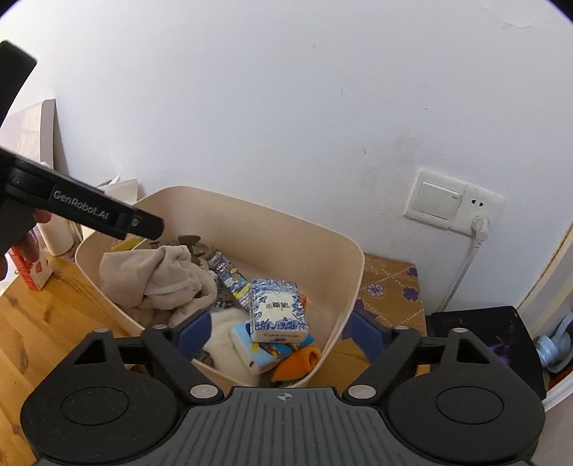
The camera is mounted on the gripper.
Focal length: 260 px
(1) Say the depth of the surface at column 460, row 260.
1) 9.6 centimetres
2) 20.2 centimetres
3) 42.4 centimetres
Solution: 3
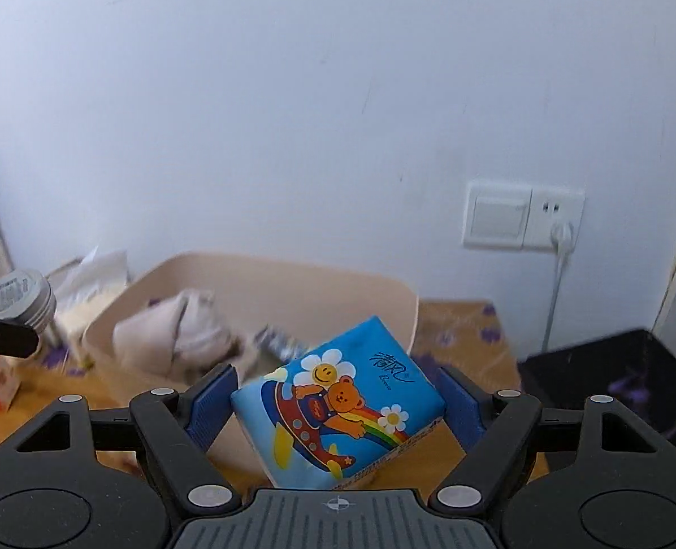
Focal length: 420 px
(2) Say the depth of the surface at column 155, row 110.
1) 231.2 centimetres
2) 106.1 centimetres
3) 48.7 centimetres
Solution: 3
